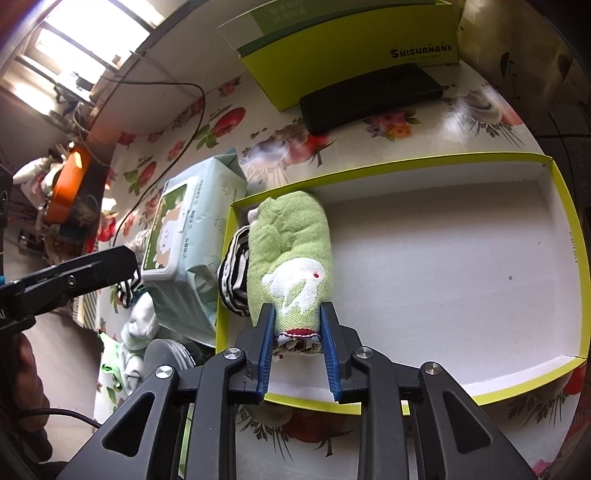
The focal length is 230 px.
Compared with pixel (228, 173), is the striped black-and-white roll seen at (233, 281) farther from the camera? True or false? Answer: false
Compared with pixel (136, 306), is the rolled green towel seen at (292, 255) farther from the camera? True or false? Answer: false
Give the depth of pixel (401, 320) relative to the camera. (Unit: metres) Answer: 0.134 m
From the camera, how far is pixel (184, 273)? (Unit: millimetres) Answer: 156 mm
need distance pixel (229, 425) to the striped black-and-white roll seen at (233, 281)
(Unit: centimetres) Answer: 11.5 cm
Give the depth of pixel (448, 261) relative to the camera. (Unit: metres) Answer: 0.130 m
